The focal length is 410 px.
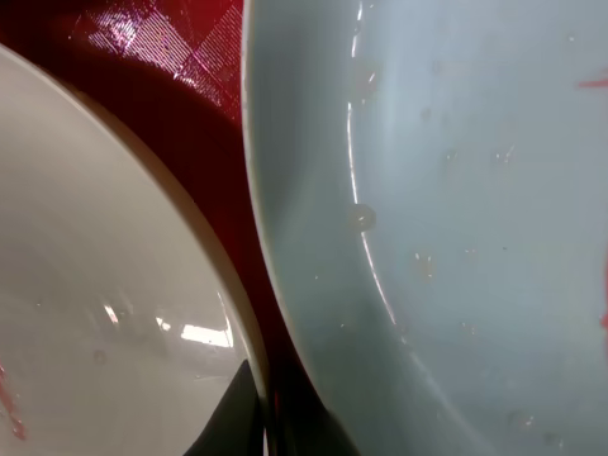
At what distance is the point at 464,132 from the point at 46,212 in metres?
0.10

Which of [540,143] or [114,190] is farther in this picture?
[114,190]

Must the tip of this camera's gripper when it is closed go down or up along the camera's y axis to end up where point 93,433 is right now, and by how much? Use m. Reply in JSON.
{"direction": "down", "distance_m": 0.026}

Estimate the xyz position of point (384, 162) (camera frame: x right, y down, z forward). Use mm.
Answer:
(16, -13, 83)

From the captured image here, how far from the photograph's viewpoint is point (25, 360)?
118 millimetres

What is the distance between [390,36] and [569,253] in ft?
0.17

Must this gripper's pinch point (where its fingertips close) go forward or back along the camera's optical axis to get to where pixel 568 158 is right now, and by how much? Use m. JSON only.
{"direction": "back", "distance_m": 0.020}

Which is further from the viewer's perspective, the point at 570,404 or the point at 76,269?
the point at 76,269

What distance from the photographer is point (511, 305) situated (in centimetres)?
8.4

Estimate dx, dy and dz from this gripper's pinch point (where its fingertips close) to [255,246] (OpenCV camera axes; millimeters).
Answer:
(-4, -30, 3)

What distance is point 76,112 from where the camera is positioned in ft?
0.31

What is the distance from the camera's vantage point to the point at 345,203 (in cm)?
8.8

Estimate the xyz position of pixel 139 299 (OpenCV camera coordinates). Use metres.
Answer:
(-0.043, 0.019, 0.103)

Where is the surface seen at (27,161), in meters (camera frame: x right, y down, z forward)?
(-0.073, -0.017, 0.102)

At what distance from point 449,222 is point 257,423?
0.05 metres

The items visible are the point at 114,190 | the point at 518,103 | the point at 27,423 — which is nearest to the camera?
the point at 518,103

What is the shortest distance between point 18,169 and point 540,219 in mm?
123

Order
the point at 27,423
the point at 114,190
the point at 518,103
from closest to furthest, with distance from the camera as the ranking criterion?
the point at 518,103
the point at 114,190
the point at 27,423

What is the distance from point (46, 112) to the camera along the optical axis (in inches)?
3.82

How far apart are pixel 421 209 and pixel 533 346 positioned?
3.5cm

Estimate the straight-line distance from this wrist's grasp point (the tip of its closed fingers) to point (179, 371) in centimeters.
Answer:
2.7

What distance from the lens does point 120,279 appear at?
0.341 ft

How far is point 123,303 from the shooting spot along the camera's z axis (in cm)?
10.5

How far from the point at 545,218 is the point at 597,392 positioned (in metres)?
0.04

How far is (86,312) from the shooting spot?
4.33 inches

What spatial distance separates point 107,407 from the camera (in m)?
0.11
